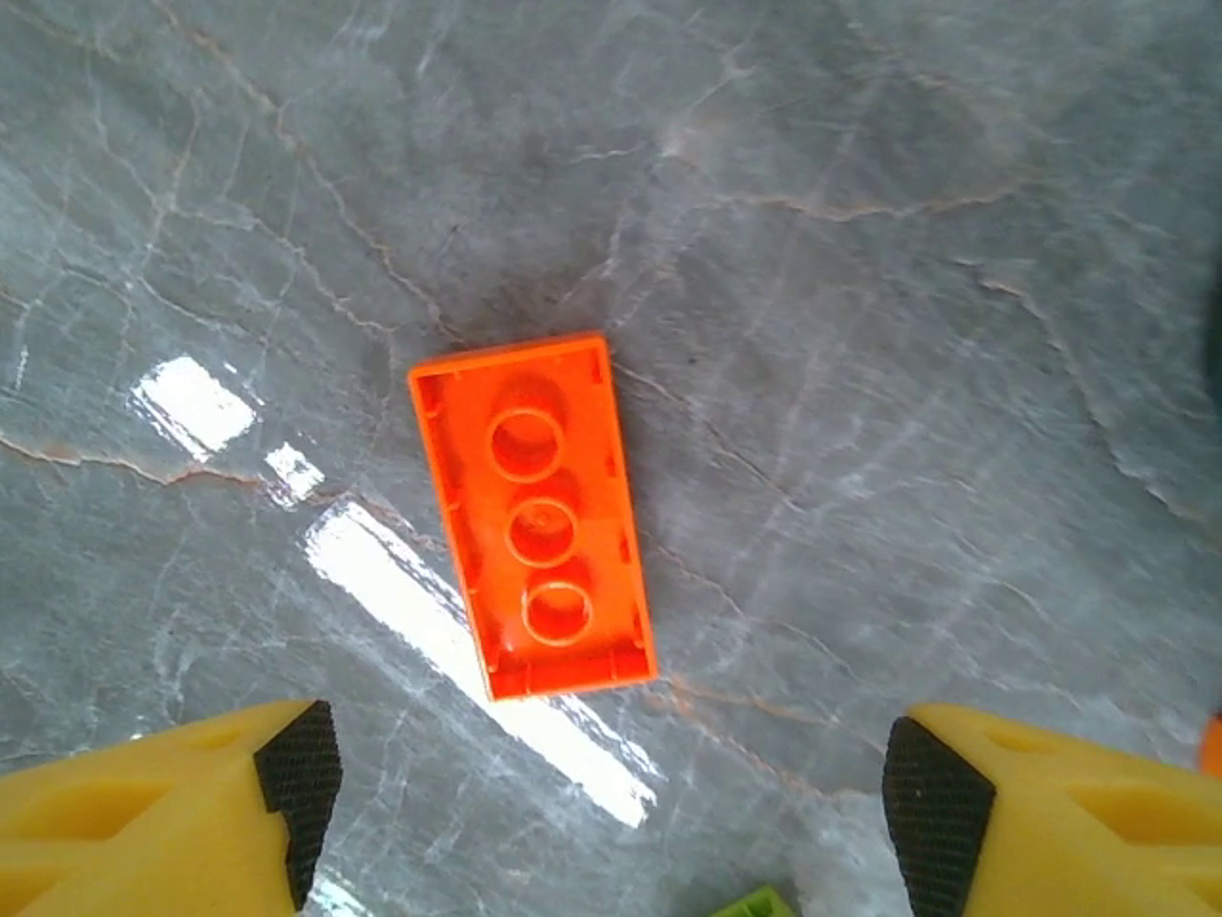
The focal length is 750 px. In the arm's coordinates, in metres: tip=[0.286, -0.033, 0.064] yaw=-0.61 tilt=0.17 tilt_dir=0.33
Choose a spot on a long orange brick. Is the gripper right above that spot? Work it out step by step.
Long orange brick: at (535, 547)
Spot straight below the gripper: (588, 575)
Error right in the picture ≈ -0.009 m
Error up in the picture ≈ 0.006 m
Picture right, in the arm's axes = (cos(yaw), sin(yaw)) = (cos(-0.61), sin(-0.61)) = (0.820, -0.573)
Picture up, in the arm's axes = (-sin(yaw), cos(yaw)) = (0.573, 0.820)
Move = error right · picture right + error up · picture up = -0.009 · (0.820, -0.573) + 0.006 · (0.573, 0.820) = (-0.004, 0.010) m
Goal = tip + move = (0.286, -0.033) + (-0.004, 0.010) = (0.282, -0.023) m
Length of the move = √((-0.004)² + 0.010²) = 0.011 m
Lined up (within 0.02 m)? 0.011 < 0.02, so yes
